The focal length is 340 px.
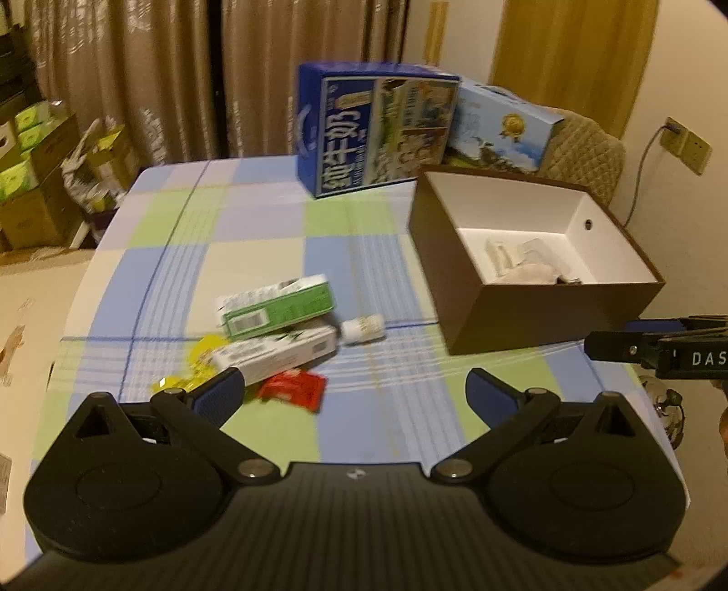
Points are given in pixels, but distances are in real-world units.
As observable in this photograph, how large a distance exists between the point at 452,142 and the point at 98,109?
1634mm

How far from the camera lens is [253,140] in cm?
147.5

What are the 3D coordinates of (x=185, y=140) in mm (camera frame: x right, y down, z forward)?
(-815, -717, 1371)

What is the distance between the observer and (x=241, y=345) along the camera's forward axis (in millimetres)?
325

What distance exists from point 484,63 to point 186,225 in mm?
733

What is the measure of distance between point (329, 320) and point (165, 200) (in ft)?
1.342

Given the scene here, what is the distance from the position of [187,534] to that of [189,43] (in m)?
1.640

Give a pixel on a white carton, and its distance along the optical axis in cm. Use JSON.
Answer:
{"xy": [278, 353], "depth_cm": 32.1}

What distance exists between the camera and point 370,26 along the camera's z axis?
1.101 m

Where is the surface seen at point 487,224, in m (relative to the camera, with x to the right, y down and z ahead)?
(0.233, -0.114, 0.561)

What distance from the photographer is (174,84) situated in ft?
3.796

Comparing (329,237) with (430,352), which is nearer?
(430,352)

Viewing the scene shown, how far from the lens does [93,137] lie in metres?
0.833

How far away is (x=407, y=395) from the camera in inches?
13.74

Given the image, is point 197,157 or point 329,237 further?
point 197,157

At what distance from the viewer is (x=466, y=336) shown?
361mm

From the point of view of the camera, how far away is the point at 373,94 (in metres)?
0.479
